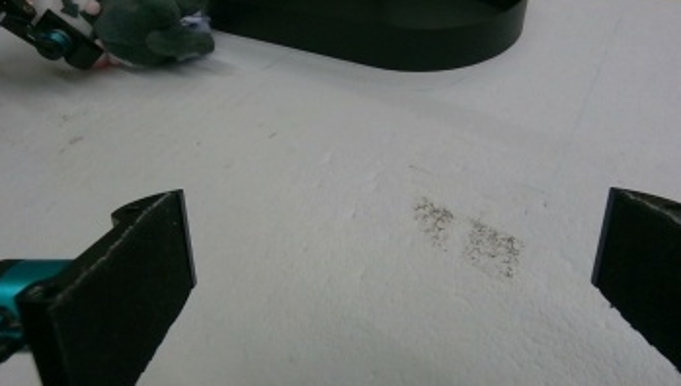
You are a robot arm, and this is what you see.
Operator: I need the depth offset of the surface at [447, 55] relative to the surface at [98, 236], please.
Robot: 0.066 m
Operator: I need the depth offset of the surface at [239, 39] relative to the surface at [237, 346], please.
Robot: 0.183 m
Operator: Please report the distance between the lens and the surface at [172, 6].
Robot: 0.303 m
Operator: How far off is the surface at [375, 314] from whoever took this picture?
Robot: 0.161 m
Operator: What's the camera depth reading for the surface at [545, 281]?
Robot: 0.163 m
Operator: Roughly how far is the surface at [239, 39] from the surface at [545, 281] in the actual scene?
Robot: 0.288 m
